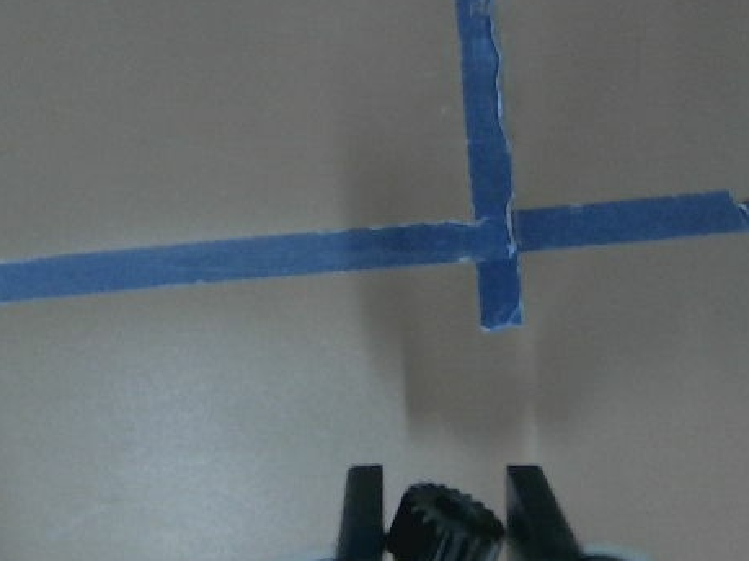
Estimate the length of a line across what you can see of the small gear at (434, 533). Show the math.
Actual size ~ 2.1 cm
Opposite edges: (394, 516), (495, 559)
Size in the image = sqrt((495 - 394)**2 + (559 - 516)**2) = 110 px
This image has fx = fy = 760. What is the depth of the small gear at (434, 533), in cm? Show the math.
Distance = focal length * actual size / size in the image = 760 * 2.1 / 110 = 14.5 cm
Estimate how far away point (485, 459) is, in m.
0.185
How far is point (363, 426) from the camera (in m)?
0.185
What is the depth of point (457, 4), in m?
0.172
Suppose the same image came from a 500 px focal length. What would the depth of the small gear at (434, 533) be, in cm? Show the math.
Distance = focal length * actual size / size in the image = 500 * 2.1 / 110 = 9.5 cm
